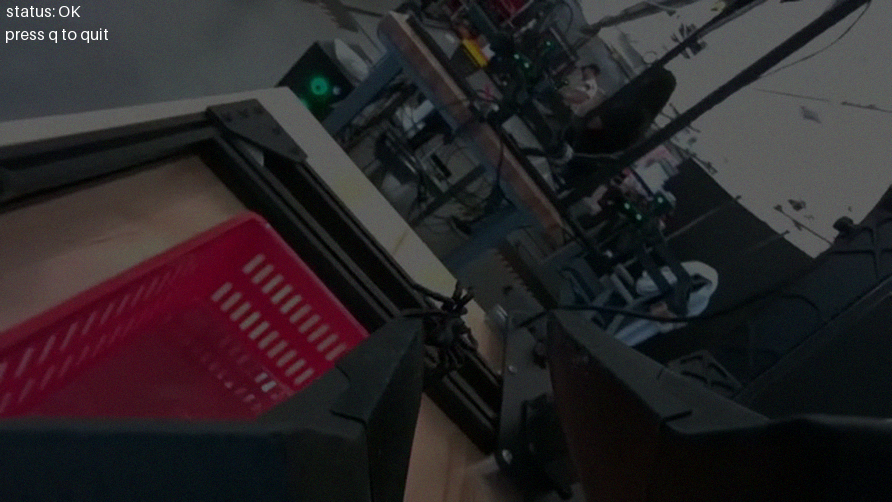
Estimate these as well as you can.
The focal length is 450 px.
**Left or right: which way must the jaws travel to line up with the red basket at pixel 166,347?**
Left

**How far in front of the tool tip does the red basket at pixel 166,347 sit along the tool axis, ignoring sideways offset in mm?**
~88 millimetres

